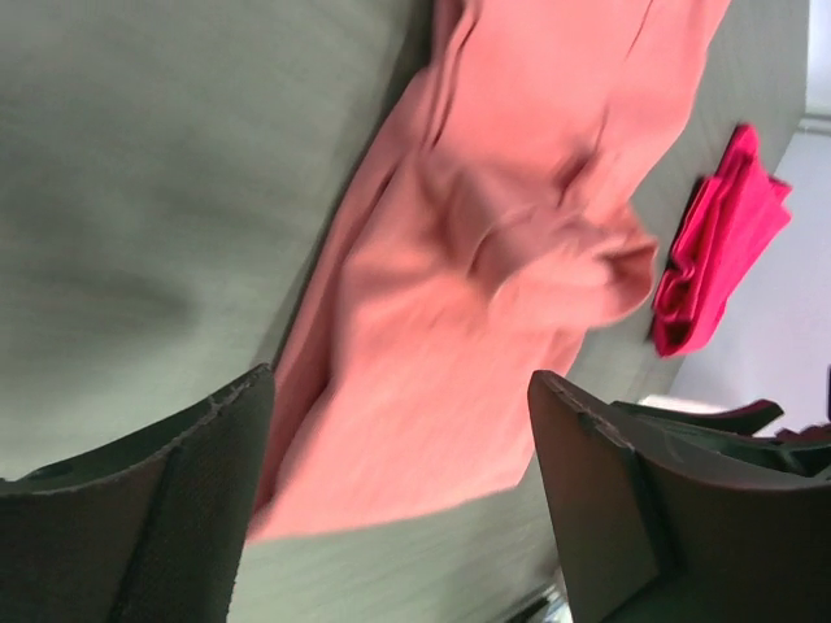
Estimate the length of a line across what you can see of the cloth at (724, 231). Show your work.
Physical size ≈ 20.2 cm
Edges: (653, 339), (765, 171)
Size in pixels = √((765 - 653)² + (339 - 171)²) = 202 px
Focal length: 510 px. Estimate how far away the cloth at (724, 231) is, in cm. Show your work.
Depth = focal length × physical size / size in pixels = 510 × 20.2 / 202 = 51.0 cm
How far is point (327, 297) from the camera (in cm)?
18.3
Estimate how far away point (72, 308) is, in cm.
13.0
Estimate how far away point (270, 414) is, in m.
0.143
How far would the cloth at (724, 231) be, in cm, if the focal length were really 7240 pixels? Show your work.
Depth = focal length × physical size / size in pixels = 7240 × 20.2 / 202 = 724.0 cm
